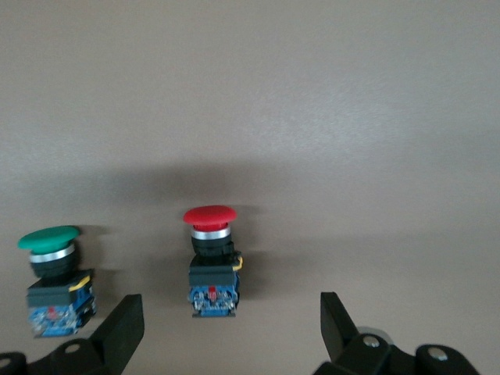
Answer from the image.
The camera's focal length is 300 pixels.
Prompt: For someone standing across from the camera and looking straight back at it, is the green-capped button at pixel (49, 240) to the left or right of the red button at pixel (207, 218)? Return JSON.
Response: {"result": "right"}

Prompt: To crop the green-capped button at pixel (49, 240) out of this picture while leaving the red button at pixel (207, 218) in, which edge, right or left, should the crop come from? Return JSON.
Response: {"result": "left"}

